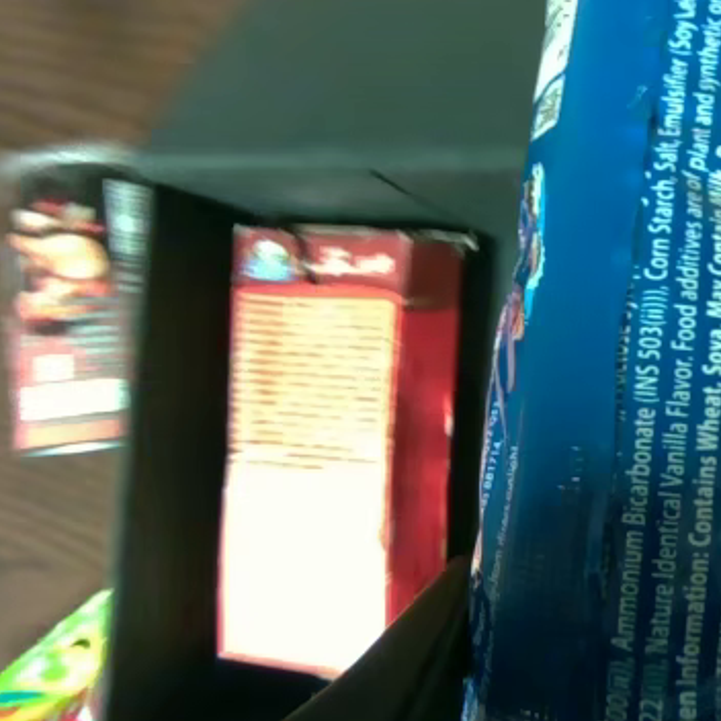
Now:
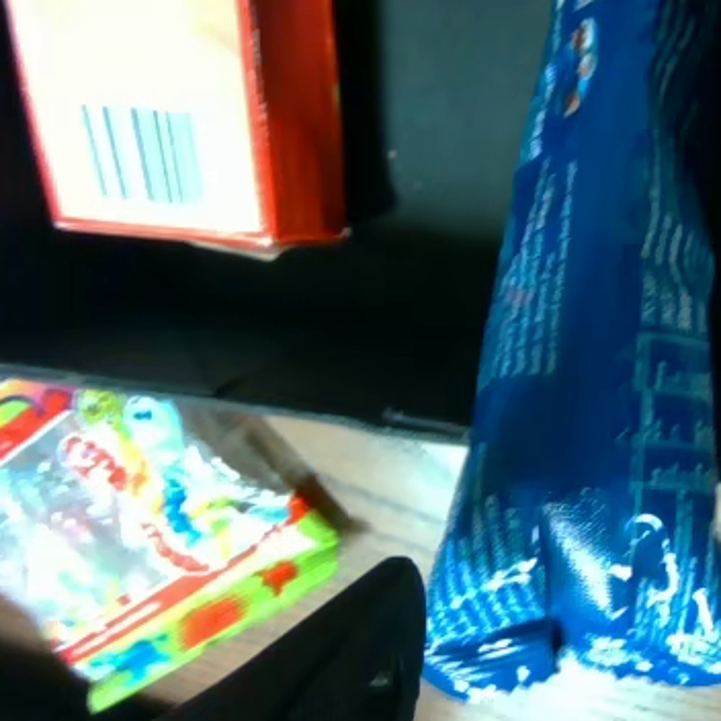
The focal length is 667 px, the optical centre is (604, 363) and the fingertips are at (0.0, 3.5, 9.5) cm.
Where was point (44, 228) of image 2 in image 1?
[211, 662]
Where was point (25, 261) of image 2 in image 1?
[192, 697]
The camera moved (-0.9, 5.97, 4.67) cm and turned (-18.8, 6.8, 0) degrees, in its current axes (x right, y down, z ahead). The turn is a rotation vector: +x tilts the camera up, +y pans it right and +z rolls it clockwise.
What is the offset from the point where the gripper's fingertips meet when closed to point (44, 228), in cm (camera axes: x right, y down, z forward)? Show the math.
Match in image 1: (211, 662)
Lens distortion: small
With the camera's turn undone = (211, 662) rotated by (18.8, -6.8, 0) degrees = (138, 438)
Disparity in y = 438 - 228 = 210 px
Pixels from centre = 438 - 363 = 75 px
Depth = (focal length * move down - pixels from centre * move ahead) / disparity = (667 * 5.97 - 75 * 4.67) / 210 = (3981.99 - 350.25) / 210 = 3631.74 / 210 = 17.3 cm
Right of the camera: about -14.7 cm
Down from the camera: about -3.6 cm
Offset = (right, down, depth) - fingertips = (-14.7, -3.6, 17.3) - (0.0, 3.5, 9.5) = (-14.7, -7.1, 7.8) cm
Between the fingers? no
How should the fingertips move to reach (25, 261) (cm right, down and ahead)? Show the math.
Match in image 1: (192, 697)
Lens distortion: small
With the camera's turn undone = (192, 697) rotated by (18.8, -6.8, 0) degrees = (125, 470)
Disparity in y = 470 - 261 = 209 px
Pixels from centre = 470 - 363 = 107 px
Depth = (focal length * move down - pixels from centre * move ahead) / disparity = (667 * 5.97 - 107 * 4.67) / 209 = (3981.99 - 499.69) / 209 = 3482.3 / 209 = 16.7 cm
Right of the camera: about -14.7 cm
Down from the camera: about -2.6 cm
Offset = (right, down, depth) - fingertips = (-14.7, -2.6, 16.7) - (0.0, 3.5, 9.5) = (-14.7, -6.1, 7.2) cm
Between the fingers? no
